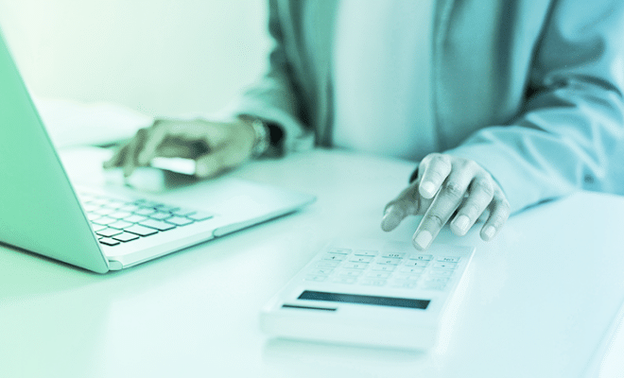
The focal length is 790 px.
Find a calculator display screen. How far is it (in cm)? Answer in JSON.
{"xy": [365, 300], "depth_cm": 50.4}
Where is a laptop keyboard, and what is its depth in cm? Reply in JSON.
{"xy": [134, 217], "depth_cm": 66.1}
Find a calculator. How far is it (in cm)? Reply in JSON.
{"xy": [368, 294], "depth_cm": 51.0}
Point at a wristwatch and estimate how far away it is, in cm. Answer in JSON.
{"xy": [259, 136], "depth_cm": 98.8}
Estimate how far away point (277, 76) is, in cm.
115.8
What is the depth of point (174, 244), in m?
0.616
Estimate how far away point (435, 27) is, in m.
0.930
